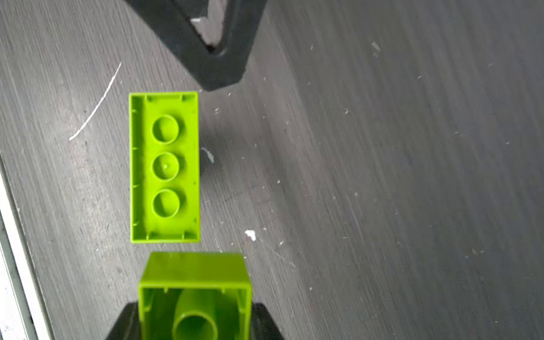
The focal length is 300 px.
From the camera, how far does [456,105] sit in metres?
0.301

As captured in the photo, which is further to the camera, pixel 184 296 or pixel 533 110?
pixel 533 110

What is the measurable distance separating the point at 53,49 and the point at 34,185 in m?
0.114

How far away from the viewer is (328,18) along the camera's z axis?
273mm

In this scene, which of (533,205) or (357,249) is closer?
(357,249)

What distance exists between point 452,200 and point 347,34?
16.2cm

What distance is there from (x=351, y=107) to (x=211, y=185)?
138 mm

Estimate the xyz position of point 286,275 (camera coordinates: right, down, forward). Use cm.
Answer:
(0.9, 8.5, 27.3)

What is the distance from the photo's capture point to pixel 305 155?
0.273 metres

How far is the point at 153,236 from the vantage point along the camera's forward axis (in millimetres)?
126

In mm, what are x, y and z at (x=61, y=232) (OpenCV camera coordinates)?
(-183, 52, 228)

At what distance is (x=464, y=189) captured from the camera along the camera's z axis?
30.5 centimetres

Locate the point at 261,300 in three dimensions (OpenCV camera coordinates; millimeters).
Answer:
(-12, 105, 269)

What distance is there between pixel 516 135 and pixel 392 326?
0.617 ft

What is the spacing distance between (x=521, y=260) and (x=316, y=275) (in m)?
0.176

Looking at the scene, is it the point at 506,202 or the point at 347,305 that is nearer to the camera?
the point at 347,305

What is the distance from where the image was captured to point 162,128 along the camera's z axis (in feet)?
0.411

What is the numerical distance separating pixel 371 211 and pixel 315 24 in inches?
6.32

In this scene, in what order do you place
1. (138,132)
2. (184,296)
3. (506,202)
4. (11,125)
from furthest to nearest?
(506,202)
(11,125)
(138,132)
(184,296)

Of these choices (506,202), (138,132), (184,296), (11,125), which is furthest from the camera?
(506,202)

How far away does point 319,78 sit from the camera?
27.3cm

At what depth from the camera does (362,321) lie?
0.289 meters

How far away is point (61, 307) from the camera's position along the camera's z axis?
9.08 inches
